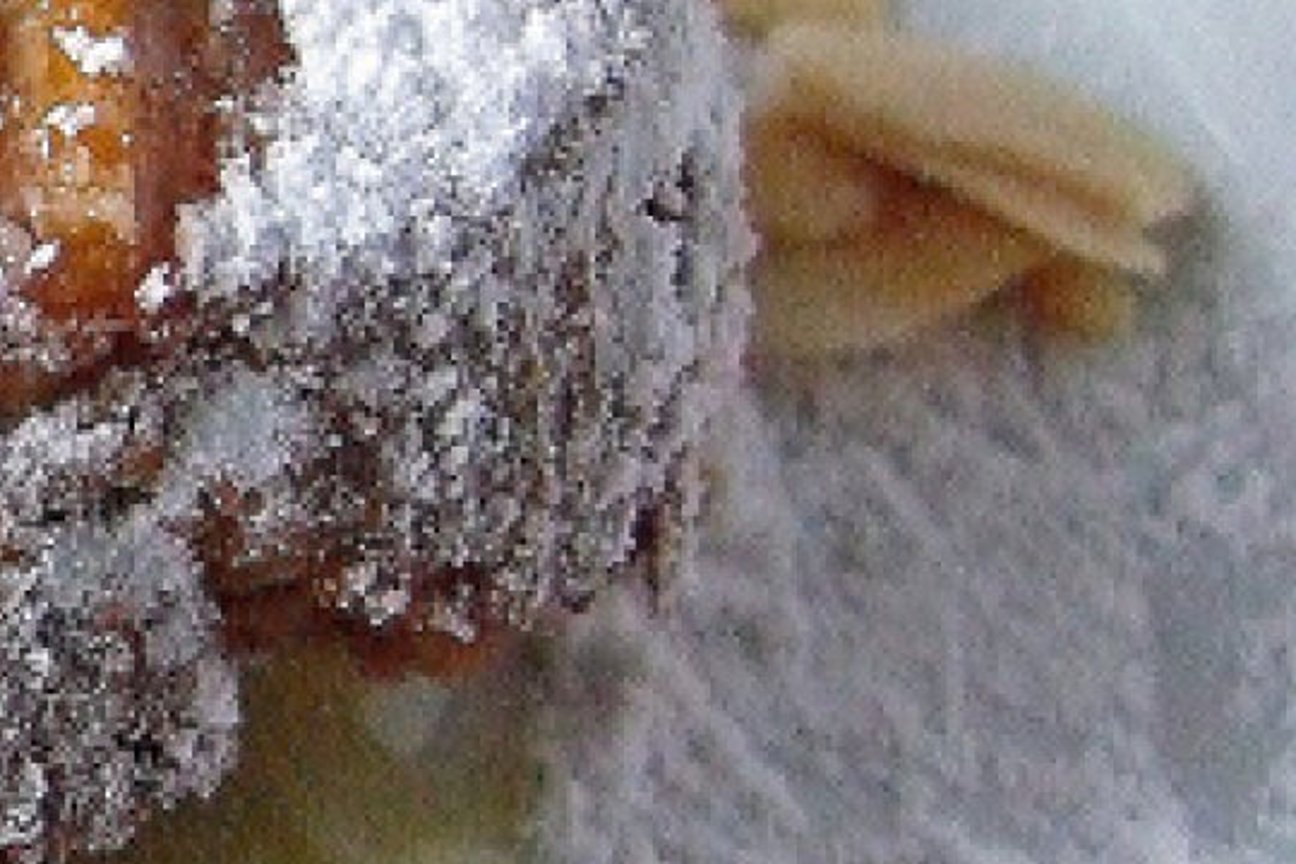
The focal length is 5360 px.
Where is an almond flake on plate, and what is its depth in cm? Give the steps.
Pixel: (985, 133)
Endpoints: (766, 46), (1174, 214)
Size in the image = √((1174 − 766)² + (214 − 46)²) = 441 px
Physical size ≈ 1.6 cm
Distance from the camera = focal length × physical size / size in the image = 5360 × 1.6 / 441 = 19.4 cm
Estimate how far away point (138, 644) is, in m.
0.170
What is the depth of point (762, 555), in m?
0.193
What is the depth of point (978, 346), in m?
0.199
